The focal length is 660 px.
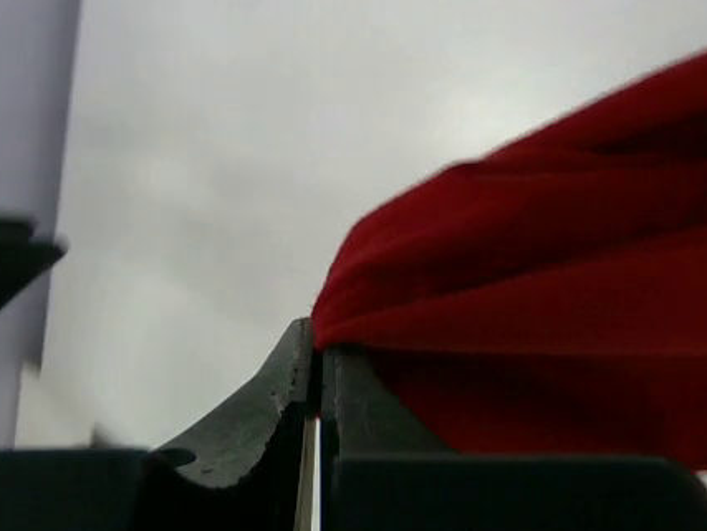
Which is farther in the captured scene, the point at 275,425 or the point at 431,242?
the point at 431,242

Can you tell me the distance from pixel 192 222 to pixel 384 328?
0.551 meters

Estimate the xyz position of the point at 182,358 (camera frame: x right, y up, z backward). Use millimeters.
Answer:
(-176, -96, -680)

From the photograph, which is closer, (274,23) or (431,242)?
(431,242)

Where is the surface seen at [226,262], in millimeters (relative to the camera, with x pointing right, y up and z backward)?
(-121, 3, -624)

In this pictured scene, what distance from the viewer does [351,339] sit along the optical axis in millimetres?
126

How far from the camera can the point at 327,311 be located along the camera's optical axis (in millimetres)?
141

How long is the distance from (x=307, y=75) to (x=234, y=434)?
493mm

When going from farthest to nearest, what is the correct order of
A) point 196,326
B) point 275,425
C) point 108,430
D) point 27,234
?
point 108,430 > point 196,326 > point 27,234 > point 275,425

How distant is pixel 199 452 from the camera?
0.075m

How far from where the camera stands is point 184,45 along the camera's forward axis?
639mm

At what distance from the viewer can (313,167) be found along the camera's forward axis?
54.5 centimetres

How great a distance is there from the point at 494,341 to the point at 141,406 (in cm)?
67.0

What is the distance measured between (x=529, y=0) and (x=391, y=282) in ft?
1.115

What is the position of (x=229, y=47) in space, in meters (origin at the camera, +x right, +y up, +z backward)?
(-0.115, 0.203, -0.599)

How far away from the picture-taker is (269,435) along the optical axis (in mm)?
82

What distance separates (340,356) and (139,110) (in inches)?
25.57

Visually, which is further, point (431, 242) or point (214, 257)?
point (214, 257)

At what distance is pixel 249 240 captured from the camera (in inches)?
23.66

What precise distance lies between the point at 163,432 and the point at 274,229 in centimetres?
28.6

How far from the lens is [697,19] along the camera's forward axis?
35.8cm

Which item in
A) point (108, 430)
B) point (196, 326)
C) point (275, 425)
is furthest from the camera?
point (108, 430)

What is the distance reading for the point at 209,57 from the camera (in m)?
0.617
